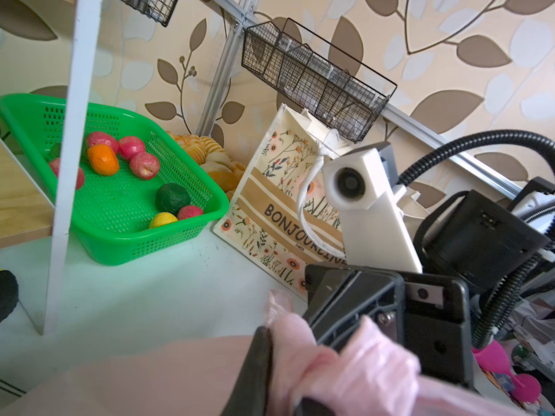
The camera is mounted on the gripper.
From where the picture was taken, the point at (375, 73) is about 60.3 cm away.
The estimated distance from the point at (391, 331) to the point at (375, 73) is 64.8 cm.
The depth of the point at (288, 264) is 52.0 cm.
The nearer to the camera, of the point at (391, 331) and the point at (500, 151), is the point at (391, 331).
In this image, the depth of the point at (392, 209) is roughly 14.4 cm.
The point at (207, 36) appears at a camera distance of 67.3 cm.
